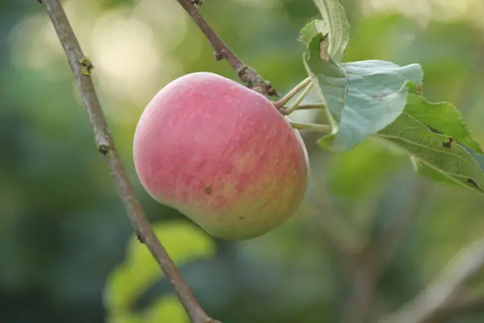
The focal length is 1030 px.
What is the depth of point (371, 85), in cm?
38.2
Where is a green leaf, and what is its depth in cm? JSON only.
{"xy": [358, 94], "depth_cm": 37.5}
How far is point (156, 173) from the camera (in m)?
0.431
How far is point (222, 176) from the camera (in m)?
0.419
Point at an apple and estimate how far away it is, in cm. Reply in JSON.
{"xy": [220, 156], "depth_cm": 41.8}
